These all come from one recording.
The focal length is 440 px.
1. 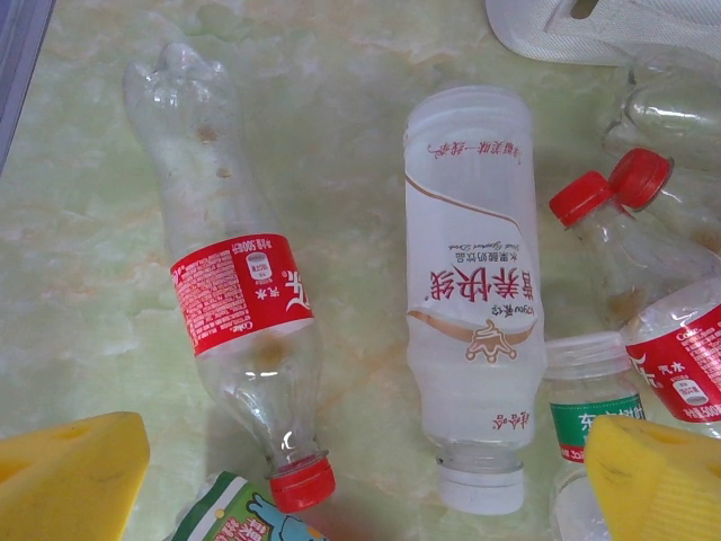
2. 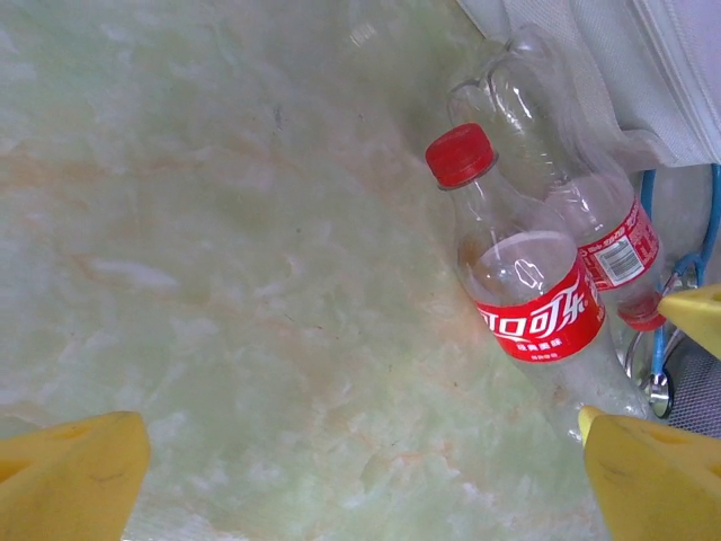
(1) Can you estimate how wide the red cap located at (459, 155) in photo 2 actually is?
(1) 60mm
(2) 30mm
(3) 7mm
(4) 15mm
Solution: 2
